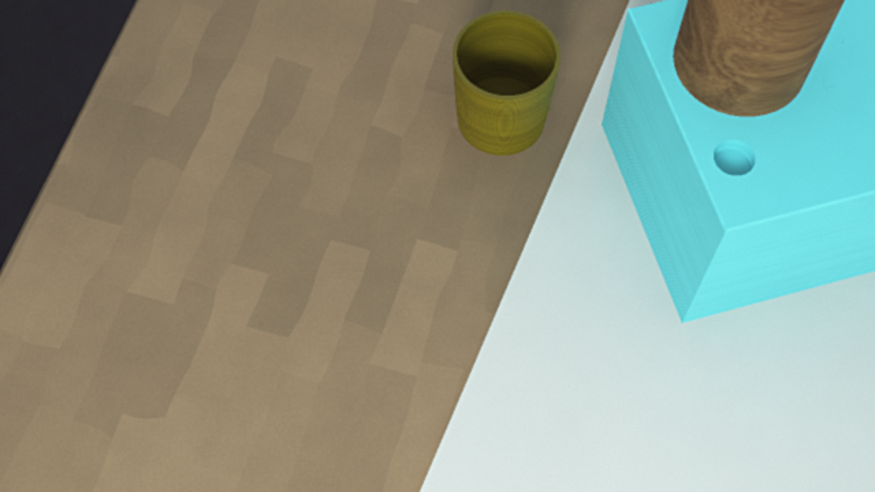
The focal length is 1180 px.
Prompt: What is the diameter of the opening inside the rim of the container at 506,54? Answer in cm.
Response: Roughly 3.2 cm

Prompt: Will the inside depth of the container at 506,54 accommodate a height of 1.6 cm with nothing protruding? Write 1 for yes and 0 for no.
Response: 1

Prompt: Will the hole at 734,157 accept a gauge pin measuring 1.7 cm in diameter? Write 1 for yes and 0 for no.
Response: 0

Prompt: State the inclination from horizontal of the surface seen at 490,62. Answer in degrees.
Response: Roughly 87°

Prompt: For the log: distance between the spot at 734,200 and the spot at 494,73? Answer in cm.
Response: Roughly 12.0 cm

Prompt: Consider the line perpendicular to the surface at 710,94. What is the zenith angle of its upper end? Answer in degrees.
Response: Roughly 90°

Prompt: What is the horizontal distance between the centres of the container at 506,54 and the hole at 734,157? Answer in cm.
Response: Roughly 8.2 cm

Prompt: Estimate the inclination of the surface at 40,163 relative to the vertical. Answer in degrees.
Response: Roughly 0°

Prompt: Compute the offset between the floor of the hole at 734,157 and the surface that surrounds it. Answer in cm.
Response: Roughly 0.5 cm

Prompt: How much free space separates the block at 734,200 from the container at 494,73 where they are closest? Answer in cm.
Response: Roughly 1.8 cm

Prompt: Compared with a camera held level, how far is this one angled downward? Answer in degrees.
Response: Roughly 64°

